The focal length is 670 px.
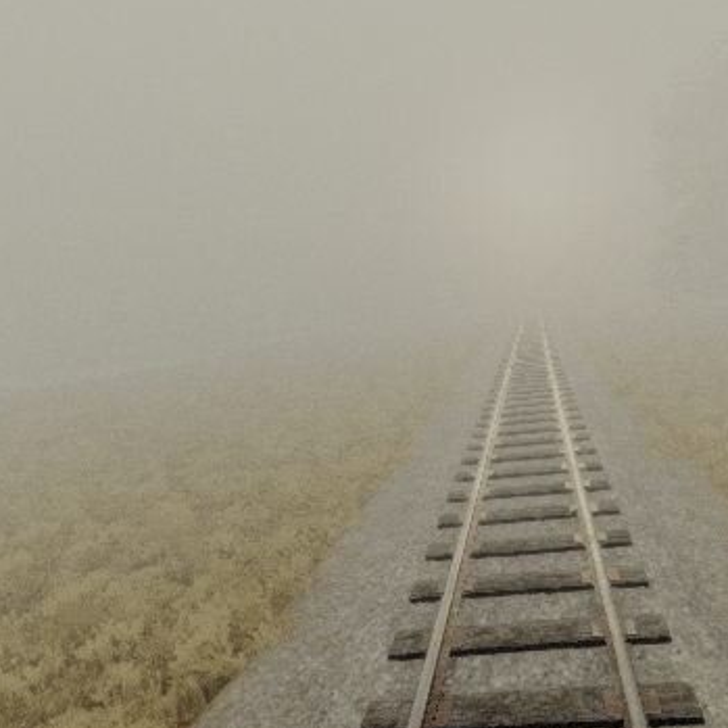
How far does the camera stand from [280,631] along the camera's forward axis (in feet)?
25.4

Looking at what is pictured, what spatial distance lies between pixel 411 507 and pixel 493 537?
2425mm

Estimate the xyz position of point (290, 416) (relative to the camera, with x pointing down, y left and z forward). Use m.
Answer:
(1.56, 2.18, 23.24)

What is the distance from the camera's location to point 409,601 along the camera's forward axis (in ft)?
24.7

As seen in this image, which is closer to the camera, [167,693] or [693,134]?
[167,693]

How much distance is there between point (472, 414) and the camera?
58.3 feet

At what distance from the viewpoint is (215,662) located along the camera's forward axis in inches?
305

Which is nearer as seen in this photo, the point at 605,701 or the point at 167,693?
the point at 605,701

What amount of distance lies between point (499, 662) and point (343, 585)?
2952 mm

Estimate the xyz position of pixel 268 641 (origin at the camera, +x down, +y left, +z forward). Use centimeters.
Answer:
(276, 88, 765)

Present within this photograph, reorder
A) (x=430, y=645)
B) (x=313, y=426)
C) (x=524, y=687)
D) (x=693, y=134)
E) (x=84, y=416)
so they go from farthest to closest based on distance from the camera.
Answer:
(x=693, y=134) > (x=84, y=416) > (x=313, y=426) > (x=430, y=645) > (x=524, y=687)

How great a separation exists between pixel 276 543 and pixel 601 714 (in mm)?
6119

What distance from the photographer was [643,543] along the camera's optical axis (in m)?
7.94

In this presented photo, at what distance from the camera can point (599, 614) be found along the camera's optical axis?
6437 mm

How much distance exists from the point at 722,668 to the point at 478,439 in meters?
9.28

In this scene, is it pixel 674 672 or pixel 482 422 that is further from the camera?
pixel 482 422

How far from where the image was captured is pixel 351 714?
583 centimetres

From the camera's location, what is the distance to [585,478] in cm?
1074

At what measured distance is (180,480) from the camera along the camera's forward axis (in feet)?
51.8

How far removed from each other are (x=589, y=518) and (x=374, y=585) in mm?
2725

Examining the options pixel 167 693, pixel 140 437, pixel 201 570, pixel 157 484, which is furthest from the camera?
pixel 140 437
